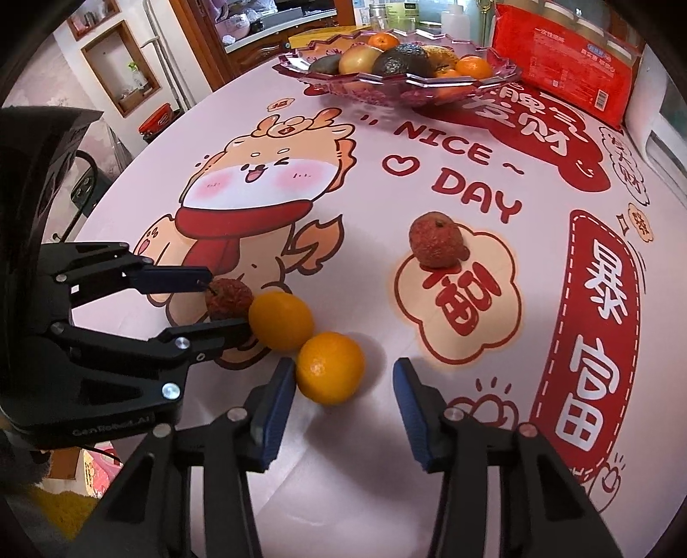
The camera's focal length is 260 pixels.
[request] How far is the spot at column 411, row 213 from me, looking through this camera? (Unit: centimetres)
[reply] about 16.9 cm
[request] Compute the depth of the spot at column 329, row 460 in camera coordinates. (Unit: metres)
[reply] about 0.118 m
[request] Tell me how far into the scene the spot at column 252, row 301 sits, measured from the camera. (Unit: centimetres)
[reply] about 13.6 cm
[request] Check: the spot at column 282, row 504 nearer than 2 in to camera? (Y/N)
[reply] N
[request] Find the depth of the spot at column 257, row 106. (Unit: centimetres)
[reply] about 28.7 cm
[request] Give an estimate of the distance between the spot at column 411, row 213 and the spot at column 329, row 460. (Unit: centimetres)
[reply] about 16.1 cm
